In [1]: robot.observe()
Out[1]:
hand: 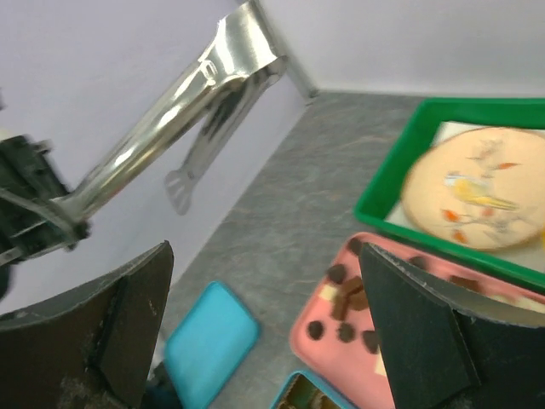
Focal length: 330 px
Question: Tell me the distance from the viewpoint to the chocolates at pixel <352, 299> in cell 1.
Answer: 49.4 cm

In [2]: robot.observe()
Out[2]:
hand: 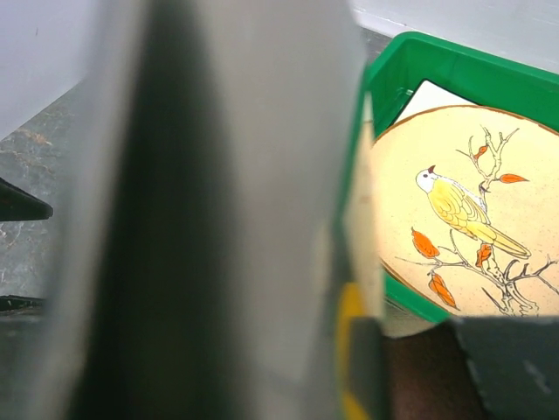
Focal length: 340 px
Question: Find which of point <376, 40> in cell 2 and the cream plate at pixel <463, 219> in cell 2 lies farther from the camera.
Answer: point <376, 40> in cell 2

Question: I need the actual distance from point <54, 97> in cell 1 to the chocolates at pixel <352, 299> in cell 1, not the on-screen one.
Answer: 64.2 cm

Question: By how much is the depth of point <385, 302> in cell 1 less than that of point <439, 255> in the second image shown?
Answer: 14.8 cm

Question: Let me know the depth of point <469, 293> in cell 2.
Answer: 24.8 cm

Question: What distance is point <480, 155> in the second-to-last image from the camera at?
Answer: 48.5 cm

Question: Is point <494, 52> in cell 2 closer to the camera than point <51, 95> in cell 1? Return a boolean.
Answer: true

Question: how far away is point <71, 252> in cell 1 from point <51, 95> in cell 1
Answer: 32.5 cm

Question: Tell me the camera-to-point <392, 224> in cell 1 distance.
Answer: 46.8 cm

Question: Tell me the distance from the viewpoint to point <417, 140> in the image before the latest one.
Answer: 55.4 cm

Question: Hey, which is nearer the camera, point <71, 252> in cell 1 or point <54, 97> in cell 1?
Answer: point <54, 97> in cell 1

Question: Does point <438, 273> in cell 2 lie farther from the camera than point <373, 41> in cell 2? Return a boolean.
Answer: false

